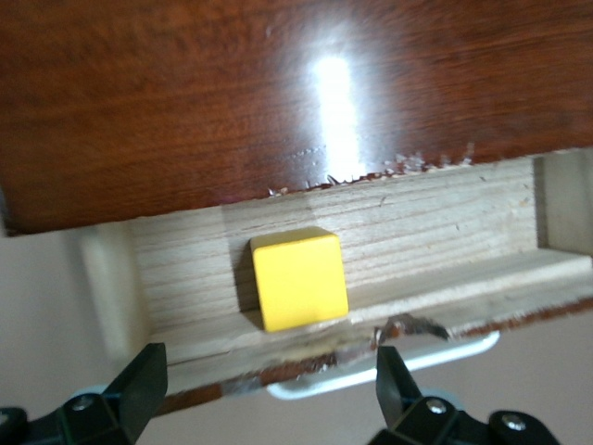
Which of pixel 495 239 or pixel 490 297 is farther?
pixel 495 239

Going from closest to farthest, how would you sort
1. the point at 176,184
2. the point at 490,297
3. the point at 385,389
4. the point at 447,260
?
the point at 385,389 → the point at 176,184 → the point at 490,297 → the point at 447,260

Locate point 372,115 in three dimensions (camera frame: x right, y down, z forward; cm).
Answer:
(3.3, -4.9, 16.2)

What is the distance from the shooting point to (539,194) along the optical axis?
273mm

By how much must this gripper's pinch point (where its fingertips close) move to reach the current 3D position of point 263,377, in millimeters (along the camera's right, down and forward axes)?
(-8, 22, 26)

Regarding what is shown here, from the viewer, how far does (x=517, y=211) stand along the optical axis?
27.3cm

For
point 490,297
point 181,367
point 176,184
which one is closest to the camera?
point 176,184

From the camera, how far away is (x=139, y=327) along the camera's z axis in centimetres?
21.5

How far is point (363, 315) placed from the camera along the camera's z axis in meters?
0.219

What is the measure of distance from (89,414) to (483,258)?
265 millimetres

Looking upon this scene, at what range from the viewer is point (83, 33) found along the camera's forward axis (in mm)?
141

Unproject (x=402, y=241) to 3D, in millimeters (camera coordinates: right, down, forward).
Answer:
(76, 13, 261)

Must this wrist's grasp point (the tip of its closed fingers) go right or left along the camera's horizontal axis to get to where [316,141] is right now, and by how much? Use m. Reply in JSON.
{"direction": "right", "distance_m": 0.019}

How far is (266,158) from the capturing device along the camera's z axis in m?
0.156

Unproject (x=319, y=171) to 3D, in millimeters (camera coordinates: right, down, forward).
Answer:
(9, -23, 160)

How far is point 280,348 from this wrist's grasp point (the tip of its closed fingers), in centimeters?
4.1

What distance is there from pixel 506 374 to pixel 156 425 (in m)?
0.399

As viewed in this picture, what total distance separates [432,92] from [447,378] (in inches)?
14.02

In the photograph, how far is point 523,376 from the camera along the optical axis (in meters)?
0.428

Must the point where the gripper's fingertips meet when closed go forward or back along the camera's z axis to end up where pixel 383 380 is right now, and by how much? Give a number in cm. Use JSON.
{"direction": "back", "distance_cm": 2.8}

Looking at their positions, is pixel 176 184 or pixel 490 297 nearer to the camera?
pixel 176 184

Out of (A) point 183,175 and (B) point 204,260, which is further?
(B) point 204,260

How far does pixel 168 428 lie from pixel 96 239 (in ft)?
0.922

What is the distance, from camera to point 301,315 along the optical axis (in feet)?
0.678

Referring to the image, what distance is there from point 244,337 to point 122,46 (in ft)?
0.523

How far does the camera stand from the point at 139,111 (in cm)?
14.7

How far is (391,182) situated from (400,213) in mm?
24
